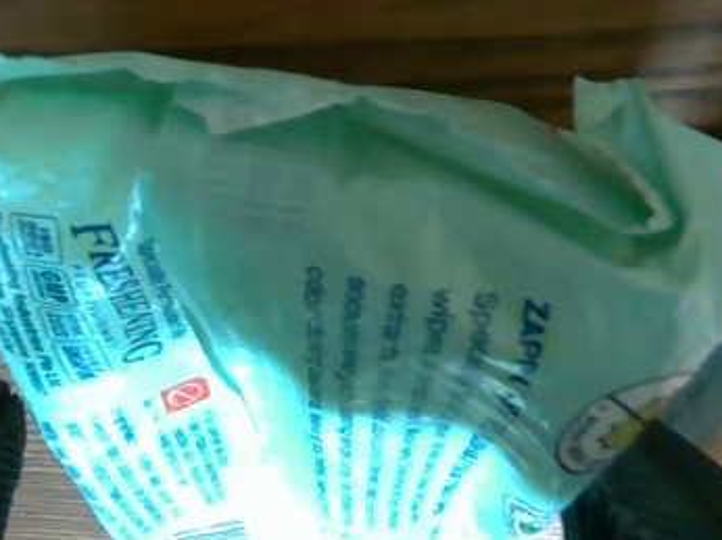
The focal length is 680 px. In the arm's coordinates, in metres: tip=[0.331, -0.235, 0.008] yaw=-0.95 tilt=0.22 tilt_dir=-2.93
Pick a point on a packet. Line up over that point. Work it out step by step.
Packet: at (353, 301)
Going straight down, the gripper lands at: (273, 417)
Error right in the image ≈ 0.009 m
Error up in the image ≈ 0.038 m
Image right, in the arm's axes = (cos(yaw), sin(yaw)) = (cos(-0.95), sin(-0.95)) = (0.582, -0.813)
Image up, in the arm's axes = (-sin(yaw), cos(yaw)) = (0.813, 0.582)
Move = error right * image right + error up * image up = 0.009 * (0.582, -0.813) + 0.038 * (0.813, 0.582) = (0.036, 0.015) m
Target = tip + move = (0.331, -0.235) + (0.036, 0.015) = (0.367, -0.220) m
Length of the move = sqrt(0.036^2 + 0.015^2) = 0.039 m
Already lined up (within 0.02 m)? 0.039 >= 0.02, so no
